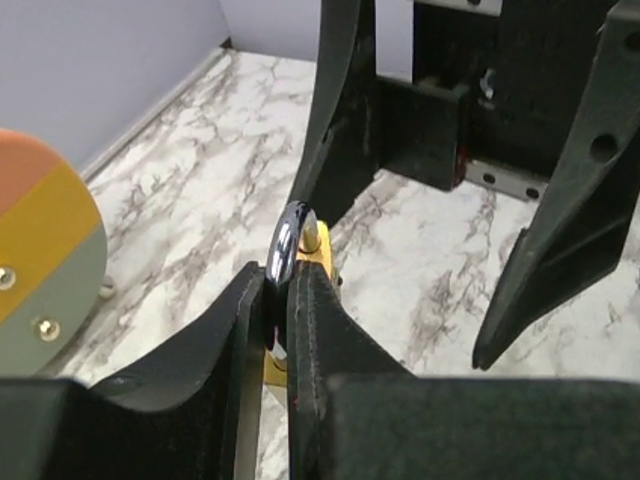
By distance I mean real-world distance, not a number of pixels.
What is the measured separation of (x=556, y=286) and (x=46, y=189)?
0.453m

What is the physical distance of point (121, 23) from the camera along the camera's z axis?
809 mm

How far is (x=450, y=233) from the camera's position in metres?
0.612

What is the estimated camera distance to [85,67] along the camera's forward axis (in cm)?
78.0

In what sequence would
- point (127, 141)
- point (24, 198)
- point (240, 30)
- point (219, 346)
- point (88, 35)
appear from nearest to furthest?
1. point (219, 346)
2. point (24, 198)
3. point (88, 35)
4. point (127, 141)
5. point (240, 30)

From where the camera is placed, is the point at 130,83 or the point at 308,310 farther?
the point at 130,83

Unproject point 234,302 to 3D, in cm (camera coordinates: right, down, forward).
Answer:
(-1.6, 1.2, 11.2)

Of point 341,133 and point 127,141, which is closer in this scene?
point 341,133

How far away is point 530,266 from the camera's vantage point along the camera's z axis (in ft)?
0.631

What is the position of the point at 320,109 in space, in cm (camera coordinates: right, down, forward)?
(0.0, -5.4, 24.0)

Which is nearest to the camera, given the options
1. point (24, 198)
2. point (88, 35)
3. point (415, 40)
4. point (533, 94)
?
point (533, 94)

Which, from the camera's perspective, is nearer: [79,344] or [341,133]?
[341,133]

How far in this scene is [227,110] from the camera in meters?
0.842

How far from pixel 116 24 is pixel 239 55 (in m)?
0.206

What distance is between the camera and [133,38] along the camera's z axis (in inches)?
32.87

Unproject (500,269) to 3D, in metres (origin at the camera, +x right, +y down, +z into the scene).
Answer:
(0.173, 0.028, 0.573)

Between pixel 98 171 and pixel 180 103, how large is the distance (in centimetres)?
16.3

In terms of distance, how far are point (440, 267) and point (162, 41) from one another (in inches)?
22.40

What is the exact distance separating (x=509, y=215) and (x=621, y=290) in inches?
5.12

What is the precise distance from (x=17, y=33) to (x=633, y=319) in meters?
0.728

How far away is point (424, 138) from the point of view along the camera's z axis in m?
0.263

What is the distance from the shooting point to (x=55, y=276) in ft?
1.812

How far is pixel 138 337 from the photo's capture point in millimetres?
602
